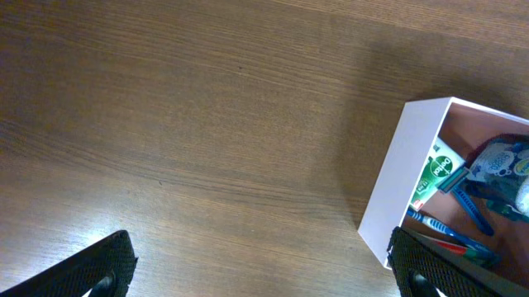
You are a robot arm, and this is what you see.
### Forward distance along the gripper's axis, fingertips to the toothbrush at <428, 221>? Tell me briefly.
Roughly 20.9 cm.

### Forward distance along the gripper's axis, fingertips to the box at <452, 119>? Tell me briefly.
Roughly 26.3 cm.

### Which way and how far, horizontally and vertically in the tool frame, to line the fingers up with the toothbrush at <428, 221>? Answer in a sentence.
Move 21.9 cm right and 17.3 cm down.

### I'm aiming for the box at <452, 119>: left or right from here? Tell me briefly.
Right, as far as I can tell.

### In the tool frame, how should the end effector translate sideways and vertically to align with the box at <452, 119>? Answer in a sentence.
Shift 24.7 cm right and 4.7 cm down.

